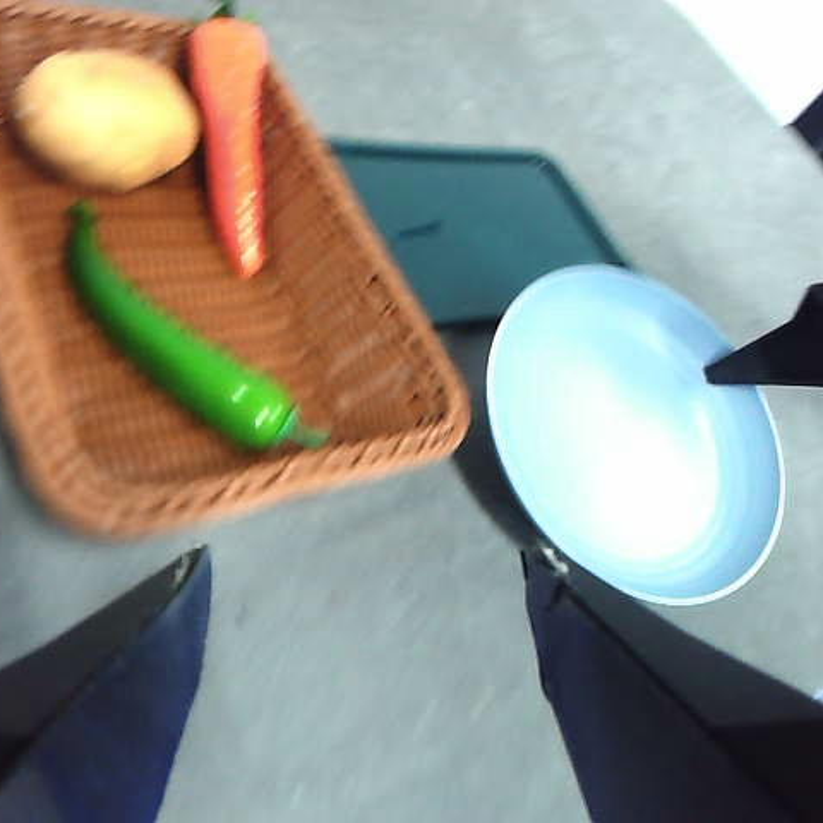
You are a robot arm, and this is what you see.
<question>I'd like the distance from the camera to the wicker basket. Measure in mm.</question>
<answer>332 mm.</answer>
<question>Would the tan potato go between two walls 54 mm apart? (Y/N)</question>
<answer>N.</answer>
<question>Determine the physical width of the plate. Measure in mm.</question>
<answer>200 mm.</answer>
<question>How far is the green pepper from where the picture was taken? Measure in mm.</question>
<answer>332 mm.</answer>
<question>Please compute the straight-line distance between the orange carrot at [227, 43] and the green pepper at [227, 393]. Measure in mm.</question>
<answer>210 mm.</answer>
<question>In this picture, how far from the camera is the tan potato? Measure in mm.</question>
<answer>367 mm.</answer>
